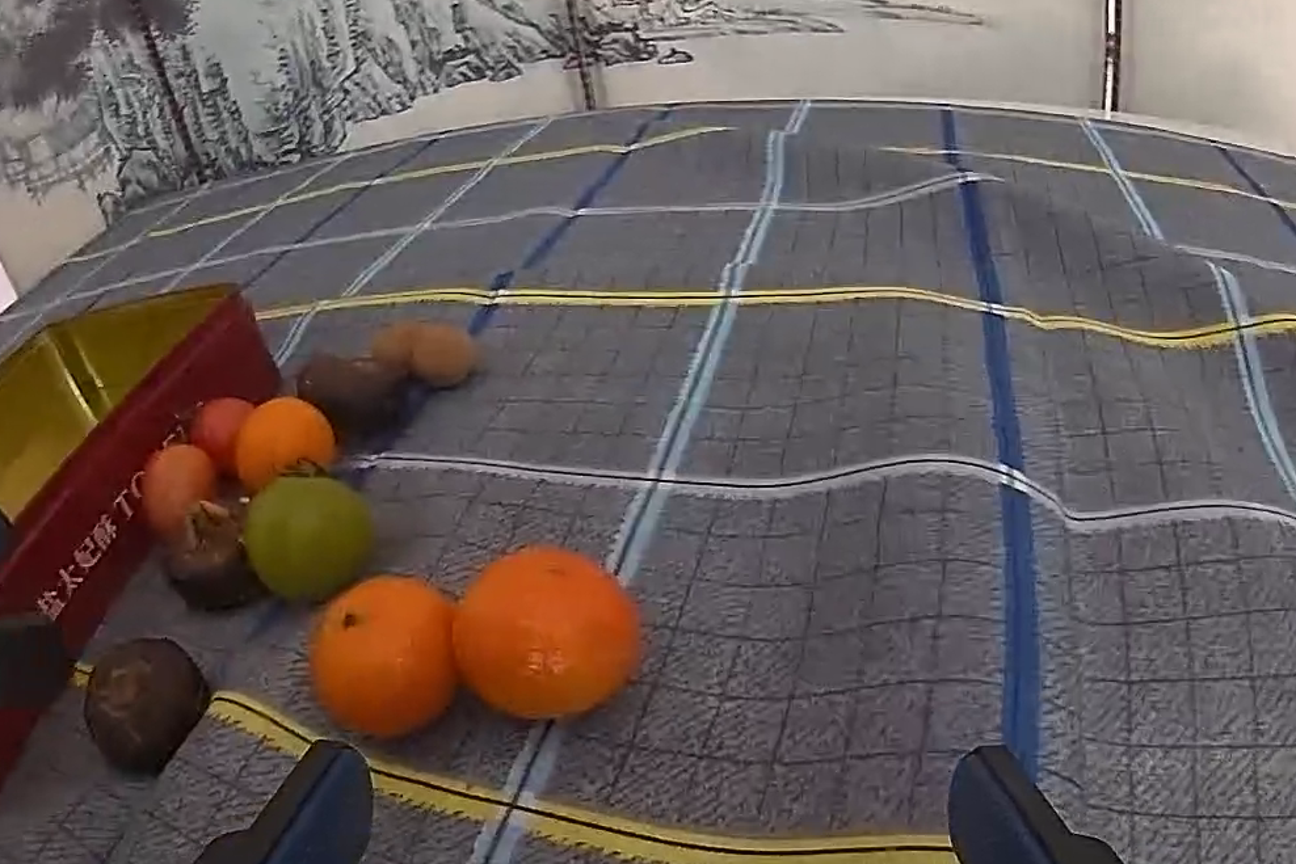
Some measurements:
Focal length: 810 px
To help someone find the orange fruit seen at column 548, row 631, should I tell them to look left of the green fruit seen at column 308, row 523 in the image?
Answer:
no
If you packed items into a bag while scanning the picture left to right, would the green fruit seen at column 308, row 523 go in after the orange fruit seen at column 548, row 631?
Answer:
no
